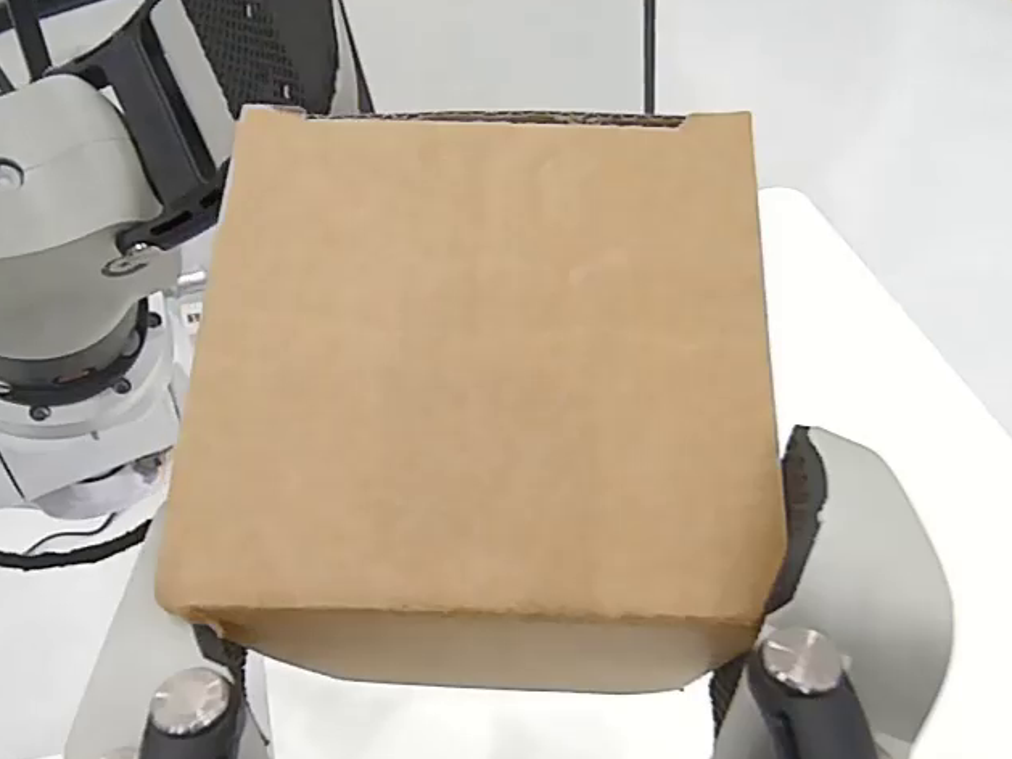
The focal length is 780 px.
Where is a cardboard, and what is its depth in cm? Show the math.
Location: (480, 441)
Endpoints: (188, 396), (772, 404)
Span in pixels = sqrt((772 - 188)^2 + (404 - 396)^2) = 584 px
Actual span: about 7.9 cm
Depth = focal length * actual span / span in pixels = 780 * 7.9 / 584 = 10.6 cm
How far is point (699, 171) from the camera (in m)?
0.118
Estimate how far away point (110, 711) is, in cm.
8.9
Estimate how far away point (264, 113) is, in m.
0.121
